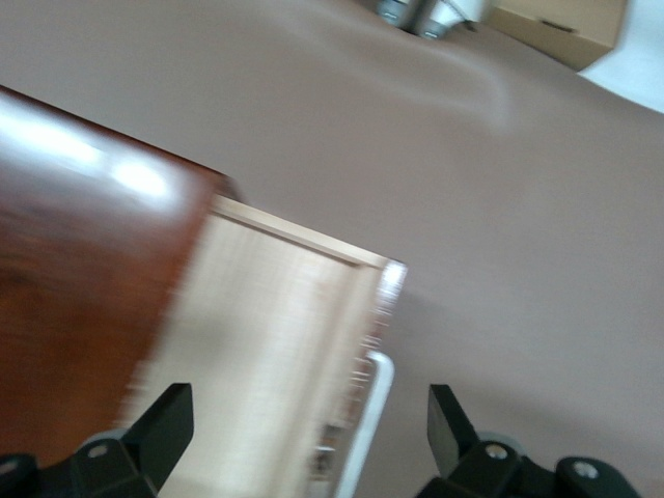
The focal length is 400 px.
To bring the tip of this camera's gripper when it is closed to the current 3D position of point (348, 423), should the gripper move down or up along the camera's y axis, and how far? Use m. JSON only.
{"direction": "down", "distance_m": 0.072}

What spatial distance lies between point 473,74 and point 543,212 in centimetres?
20.8

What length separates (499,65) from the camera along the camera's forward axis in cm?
54.1

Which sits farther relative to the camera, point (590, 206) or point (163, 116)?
point (590, 206)

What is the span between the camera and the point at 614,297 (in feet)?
1.789

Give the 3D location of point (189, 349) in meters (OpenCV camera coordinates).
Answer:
(-0.133, 0.087, 0.366)

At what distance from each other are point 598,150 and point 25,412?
2.244ft

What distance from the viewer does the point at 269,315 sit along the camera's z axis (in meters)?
0.375

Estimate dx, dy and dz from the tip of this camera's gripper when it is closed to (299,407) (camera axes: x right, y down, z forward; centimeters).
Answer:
(-2.3, 8.0, 20.7)

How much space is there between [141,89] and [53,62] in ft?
0.345

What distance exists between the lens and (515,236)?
0.534 metres

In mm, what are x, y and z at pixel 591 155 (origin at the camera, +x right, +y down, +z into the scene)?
(355, -136, 551)

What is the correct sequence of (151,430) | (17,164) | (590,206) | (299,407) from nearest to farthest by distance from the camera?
(151,430) → (17,164) → (299,407) → (590,206)

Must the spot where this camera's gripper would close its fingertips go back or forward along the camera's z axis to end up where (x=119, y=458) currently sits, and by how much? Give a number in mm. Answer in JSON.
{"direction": "back", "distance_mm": 56}

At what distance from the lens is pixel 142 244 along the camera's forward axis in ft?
0.904

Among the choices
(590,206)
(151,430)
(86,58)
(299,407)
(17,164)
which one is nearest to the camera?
(151,430)

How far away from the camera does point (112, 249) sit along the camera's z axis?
0.273 meters

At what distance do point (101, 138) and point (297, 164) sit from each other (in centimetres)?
25.7

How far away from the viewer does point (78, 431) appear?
26.5cm

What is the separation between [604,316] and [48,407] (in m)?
0.622

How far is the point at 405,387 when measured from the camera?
0.507 metres

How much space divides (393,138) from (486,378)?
33.3cm

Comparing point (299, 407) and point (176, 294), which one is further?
point (299, 407)

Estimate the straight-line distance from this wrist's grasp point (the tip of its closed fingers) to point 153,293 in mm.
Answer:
163

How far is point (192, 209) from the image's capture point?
11.04 inches

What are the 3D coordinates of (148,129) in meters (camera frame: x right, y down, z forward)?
(-0.226, -0.151, 0.485)
